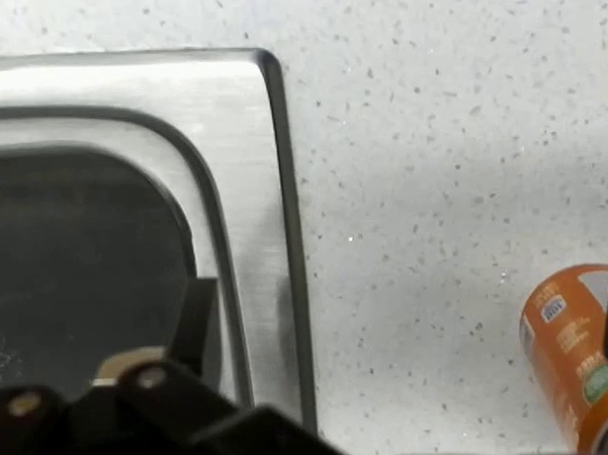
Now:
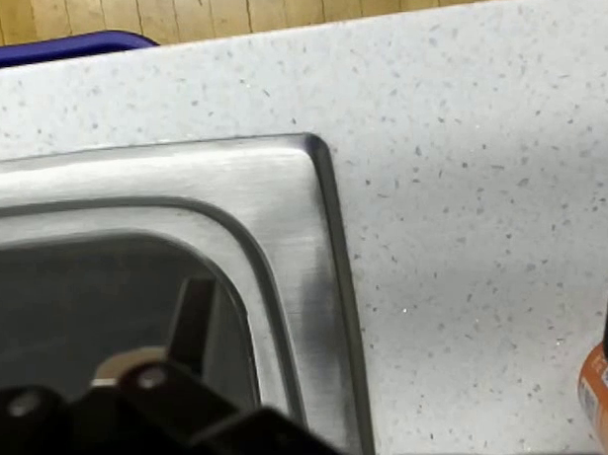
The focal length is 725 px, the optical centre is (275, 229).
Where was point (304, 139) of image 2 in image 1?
[256, 54]
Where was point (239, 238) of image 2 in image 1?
[187, 156]
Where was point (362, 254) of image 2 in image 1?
[309, 178]
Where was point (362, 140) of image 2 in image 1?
[314, 59]
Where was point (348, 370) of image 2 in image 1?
[291, 299]
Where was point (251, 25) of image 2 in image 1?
out of view
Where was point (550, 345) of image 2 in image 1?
[494, 283]
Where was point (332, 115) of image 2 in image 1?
[285, 31]
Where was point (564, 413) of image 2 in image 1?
[504, 353]
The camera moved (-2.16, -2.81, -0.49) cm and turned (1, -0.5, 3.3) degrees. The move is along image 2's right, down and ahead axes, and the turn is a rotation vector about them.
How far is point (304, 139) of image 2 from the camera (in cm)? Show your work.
Match in image 1: (256, 54)
Lens distortion: small
Without the rotation = (256, 54) rotated by (-1, 0.5, -3.3) degrees = (253, 69)
Shift in y = 69 - 139 = -70 px
Pixels from centre = 69 - 229 = -160 px
Depth = (focal length · move down - pixels from centre · move ahead) / shift = (725 · (-2.81) - (-160) · (-0.49)) / (-70) = (-2037.25 - 78.4) / (-70) = -2115.65 / (-70) = 30.2 cm
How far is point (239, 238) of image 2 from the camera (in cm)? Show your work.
Match in image 1: (187, 156)
Lens distortion: small
Without the rotation = (187, 156) rotated by (-1, 0.5, -3.3) degrees = (190, 174)
Shift in y = 174 - 238 = -64 px
Pixels from centre = 174 - 229 = -55 px
Depth = (focal length · move down - pixels from centre · move ahead) / shift = (725 · (-2.81) - (-55) · (-0.49)) / (-64) = (-2037.25 - 26.95) / (-64) = -2064.2 / (-64) = 32.3 cm
